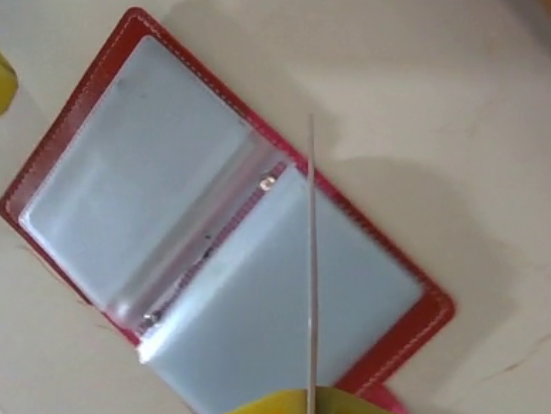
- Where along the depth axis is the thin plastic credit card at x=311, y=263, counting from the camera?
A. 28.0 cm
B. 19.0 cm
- B
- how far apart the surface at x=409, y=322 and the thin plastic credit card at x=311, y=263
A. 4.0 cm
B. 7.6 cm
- A
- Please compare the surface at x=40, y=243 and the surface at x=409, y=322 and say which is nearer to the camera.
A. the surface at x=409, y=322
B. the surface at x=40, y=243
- A
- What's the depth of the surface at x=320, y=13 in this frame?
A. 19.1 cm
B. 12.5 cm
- A
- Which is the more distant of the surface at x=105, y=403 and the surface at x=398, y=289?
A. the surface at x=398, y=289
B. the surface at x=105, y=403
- B
